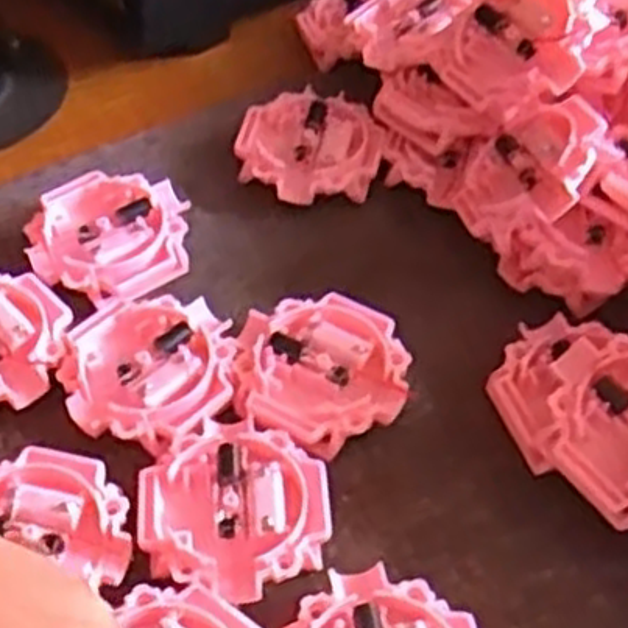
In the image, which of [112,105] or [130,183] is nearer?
[130,183]

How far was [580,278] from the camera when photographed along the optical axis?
13.08 inches

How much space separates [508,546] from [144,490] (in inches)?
4.15

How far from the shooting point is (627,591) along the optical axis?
0.934ft

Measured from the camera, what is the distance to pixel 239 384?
1.015 ft

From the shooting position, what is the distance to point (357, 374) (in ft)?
1.030

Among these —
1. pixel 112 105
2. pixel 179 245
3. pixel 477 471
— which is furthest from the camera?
pixel 112 105

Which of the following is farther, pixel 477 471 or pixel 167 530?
pixel 477 471

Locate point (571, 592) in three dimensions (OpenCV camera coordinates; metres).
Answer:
(0.072, 0.078, 0.285)

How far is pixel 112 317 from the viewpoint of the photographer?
32.5cm

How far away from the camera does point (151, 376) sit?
30.8cm

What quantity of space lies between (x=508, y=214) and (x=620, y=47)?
72 mm

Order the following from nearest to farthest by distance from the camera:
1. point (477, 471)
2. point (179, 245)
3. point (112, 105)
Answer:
point (477, 471) < point (179, 245) < point (112, 105)

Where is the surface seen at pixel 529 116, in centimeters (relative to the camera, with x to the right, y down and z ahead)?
(7.2, -6.6, 35.2)

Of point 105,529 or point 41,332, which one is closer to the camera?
point 105,529

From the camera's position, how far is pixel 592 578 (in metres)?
0.287

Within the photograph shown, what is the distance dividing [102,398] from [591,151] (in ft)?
0.549

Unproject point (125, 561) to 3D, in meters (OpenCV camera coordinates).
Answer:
(-0.051, 0.068, 0.274)

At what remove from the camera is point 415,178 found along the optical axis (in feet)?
1.226

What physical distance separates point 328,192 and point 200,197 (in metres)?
0.048

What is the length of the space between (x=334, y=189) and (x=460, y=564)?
0.144m

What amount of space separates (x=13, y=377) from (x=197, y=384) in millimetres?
57

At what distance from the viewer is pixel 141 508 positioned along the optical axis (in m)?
0.281
